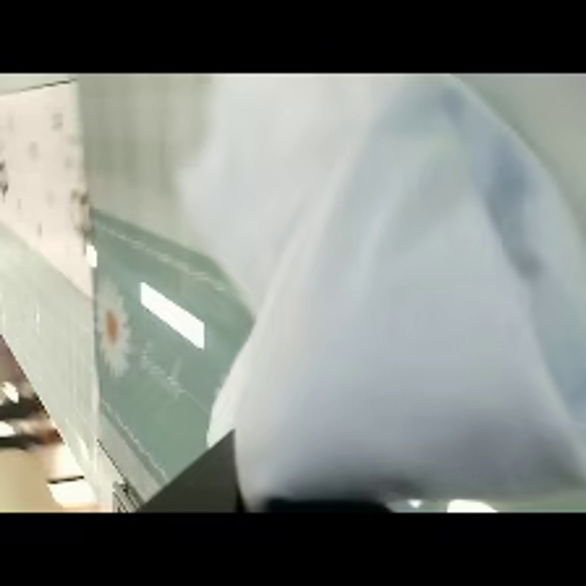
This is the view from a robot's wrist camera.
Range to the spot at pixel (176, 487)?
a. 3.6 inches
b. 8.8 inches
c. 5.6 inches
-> c. 5.6 inches
